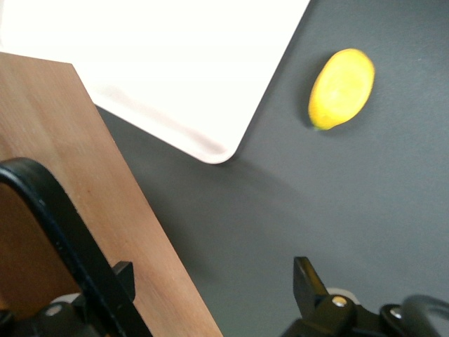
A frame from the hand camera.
(1) Find the depth of the thin black bar handle located at 55,232. Round it. Reply in plain English.
Solution: In camera coordinates, the thin black bar handle located at 55,232 has a depth of 10 centimeters.
(2) Is it a move to the right to line the TCP up with the thin black bar handle located at 55,232? True or false?
Solution: false
